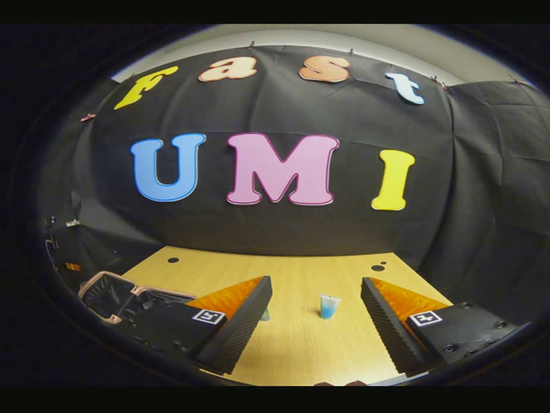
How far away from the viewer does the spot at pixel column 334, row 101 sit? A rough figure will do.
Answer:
The camera is 53 centimetres from the spot at pixel column 334, row 101.
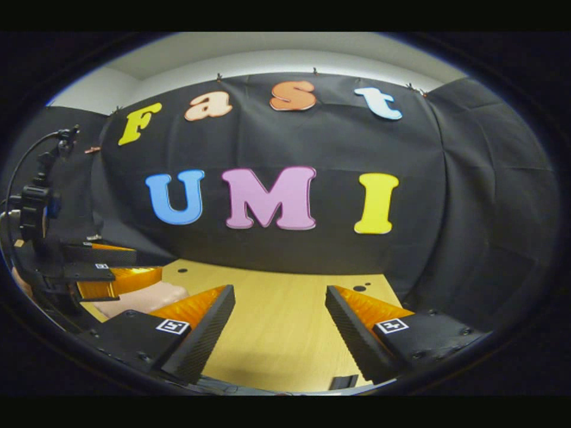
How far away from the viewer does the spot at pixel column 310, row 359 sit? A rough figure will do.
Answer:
The camera is 31 centimetres from the spot at pixel column 310, row 359.
